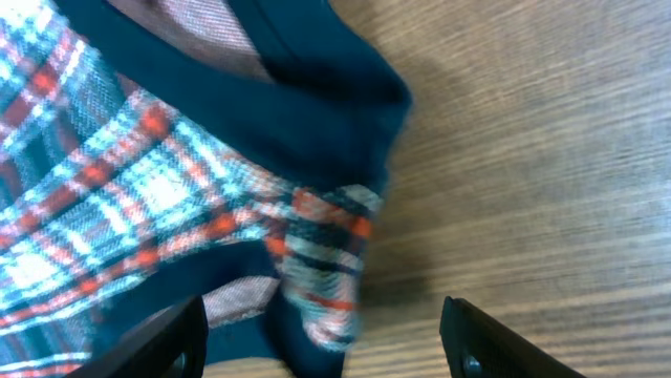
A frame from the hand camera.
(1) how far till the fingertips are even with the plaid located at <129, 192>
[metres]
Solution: 0.040
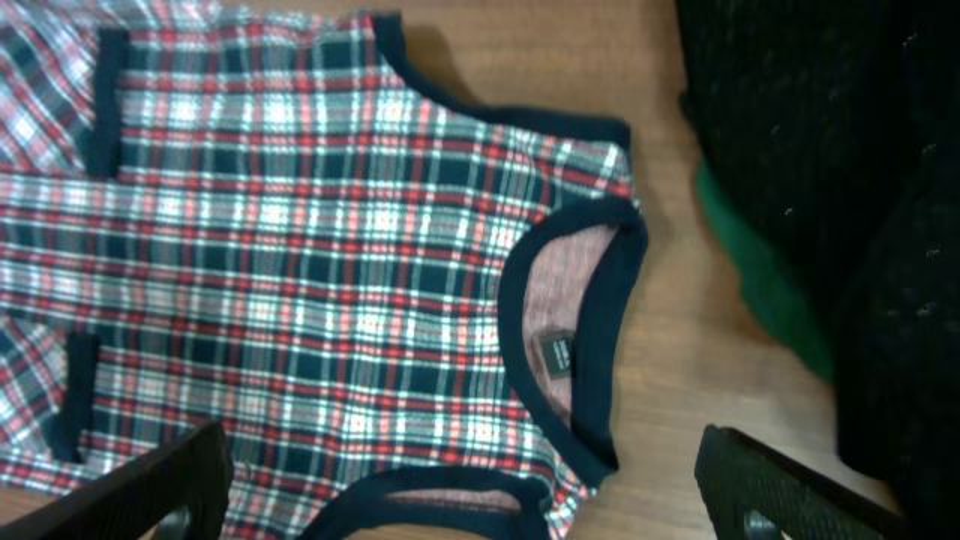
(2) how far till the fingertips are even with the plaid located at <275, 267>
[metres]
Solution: 0.254
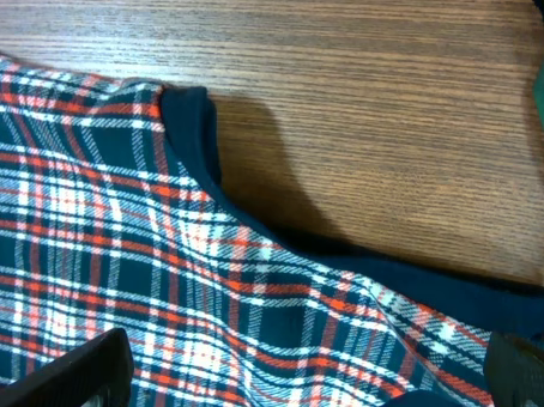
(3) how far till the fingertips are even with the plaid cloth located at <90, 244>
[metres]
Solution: 0.109
